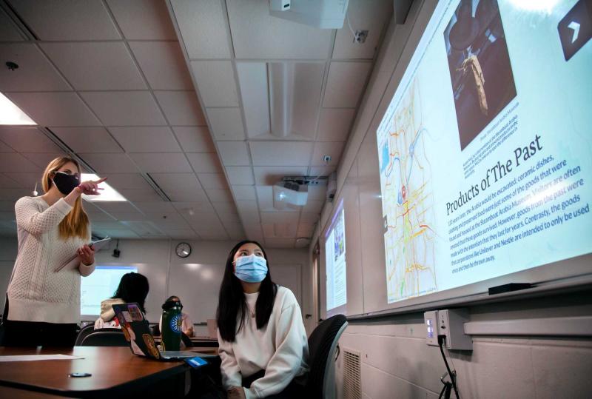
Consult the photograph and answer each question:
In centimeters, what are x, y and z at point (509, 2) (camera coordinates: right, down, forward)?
(54, -50, 91)

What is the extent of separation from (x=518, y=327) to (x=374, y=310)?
1.42 m

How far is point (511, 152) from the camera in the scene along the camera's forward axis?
0.88 m

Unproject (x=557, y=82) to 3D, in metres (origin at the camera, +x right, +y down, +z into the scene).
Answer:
(0.54, -0.24, 0.74)

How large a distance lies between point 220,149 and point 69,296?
95.0 inches

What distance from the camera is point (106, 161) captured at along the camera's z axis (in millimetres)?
4051

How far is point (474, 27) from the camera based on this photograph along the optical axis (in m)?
1.07

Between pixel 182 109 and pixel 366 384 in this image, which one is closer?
pixel 366 384

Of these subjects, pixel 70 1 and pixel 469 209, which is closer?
pixel 469 209

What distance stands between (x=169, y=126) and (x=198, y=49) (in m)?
1.19

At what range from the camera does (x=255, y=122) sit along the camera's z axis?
318 centimetres

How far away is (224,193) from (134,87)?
2.38 m

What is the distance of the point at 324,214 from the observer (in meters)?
5.20

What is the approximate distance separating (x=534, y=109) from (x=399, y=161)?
919 millimetres

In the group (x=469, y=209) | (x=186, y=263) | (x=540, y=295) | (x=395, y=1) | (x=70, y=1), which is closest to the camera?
(x=540, y=295)

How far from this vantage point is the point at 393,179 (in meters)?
1.83

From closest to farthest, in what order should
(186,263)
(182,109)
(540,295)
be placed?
(540,295), (182,109), (186,263)

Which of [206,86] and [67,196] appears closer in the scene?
[67,196]

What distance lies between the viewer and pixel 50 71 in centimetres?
265

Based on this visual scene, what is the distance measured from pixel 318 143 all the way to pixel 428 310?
236cm

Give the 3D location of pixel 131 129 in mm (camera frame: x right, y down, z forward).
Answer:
(-1551, -662, 3402)

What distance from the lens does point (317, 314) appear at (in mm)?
6312

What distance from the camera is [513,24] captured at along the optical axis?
885 mm
